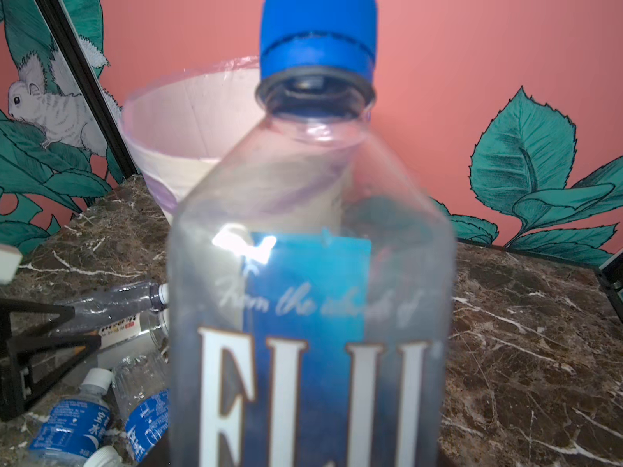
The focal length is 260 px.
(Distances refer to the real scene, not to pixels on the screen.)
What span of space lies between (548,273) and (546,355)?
0.572ft

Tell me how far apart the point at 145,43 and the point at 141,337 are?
0.57 metres

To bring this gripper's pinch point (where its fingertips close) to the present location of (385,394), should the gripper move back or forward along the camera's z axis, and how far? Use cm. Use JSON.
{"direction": "back", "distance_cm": 4.1}

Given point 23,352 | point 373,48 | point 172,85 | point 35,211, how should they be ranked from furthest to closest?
point 35,211 → point 172,85 → point 23,352 → point 373,48

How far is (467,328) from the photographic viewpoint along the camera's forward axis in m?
0.44

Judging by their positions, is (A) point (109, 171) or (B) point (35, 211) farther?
(A) point (109, 171)

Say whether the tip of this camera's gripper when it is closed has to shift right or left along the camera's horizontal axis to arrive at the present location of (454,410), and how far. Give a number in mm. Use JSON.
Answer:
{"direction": "right", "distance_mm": 194}

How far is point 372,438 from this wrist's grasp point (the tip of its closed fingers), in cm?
4.9

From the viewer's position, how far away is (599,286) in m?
0.51

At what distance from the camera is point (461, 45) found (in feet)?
1.40

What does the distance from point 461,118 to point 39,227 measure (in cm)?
93.3

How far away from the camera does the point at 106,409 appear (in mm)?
299

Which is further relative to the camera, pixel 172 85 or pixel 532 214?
pixel 532 214

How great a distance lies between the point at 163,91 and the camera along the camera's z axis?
12.62 inches

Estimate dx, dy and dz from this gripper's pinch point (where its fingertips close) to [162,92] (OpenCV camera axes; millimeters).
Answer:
(-179, -217, 225)

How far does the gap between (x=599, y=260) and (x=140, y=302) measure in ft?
2.81

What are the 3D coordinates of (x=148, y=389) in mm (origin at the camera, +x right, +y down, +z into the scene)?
(-197, 176, 296)

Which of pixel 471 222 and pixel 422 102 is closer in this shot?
pixel 422 102

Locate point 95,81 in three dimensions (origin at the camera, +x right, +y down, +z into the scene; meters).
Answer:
(-0.543, -0.356, 0.628)

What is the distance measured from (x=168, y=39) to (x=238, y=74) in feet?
0.96

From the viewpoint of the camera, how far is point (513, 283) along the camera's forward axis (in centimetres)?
50.4

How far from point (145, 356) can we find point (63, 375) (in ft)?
0.30

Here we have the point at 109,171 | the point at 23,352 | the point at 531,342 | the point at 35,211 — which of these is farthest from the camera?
the point at 109,171

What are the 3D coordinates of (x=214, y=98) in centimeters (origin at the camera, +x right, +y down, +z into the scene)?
(-14.3, -18.2, 37.6)

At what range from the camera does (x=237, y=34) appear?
0.49 meters

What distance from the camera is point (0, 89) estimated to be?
481mm

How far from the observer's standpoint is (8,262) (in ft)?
0.73
